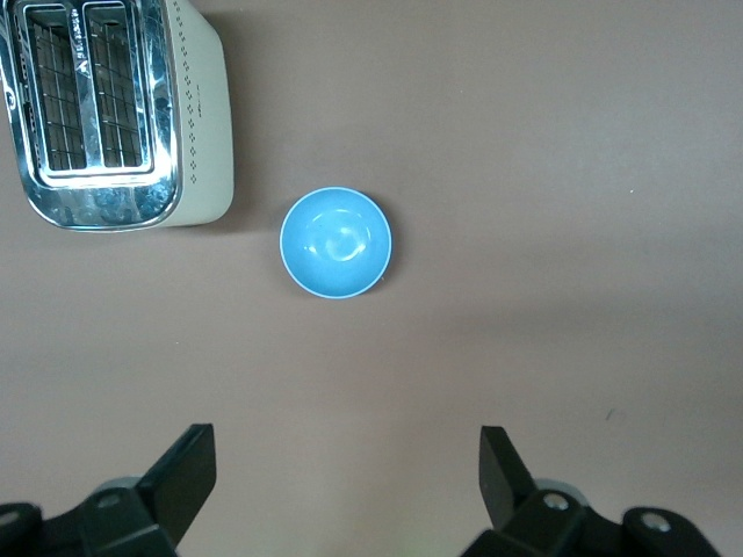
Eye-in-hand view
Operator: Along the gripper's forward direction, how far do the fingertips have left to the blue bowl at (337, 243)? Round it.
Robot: 43 centimetres
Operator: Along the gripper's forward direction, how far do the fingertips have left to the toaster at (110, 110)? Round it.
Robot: 27 centimetres
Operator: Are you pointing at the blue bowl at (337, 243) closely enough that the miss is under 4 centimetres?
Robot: no
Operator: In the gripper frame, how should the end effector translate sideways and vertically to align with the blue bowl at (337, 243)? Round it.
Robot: left by 4 centimetres, up by 8 centimetres
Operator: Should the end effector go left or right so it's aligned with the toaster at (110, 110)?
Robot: left
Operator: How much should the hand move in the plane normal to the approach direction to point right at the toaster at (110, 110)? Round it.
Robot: left by 24 centimetres, up by 20 centimetres
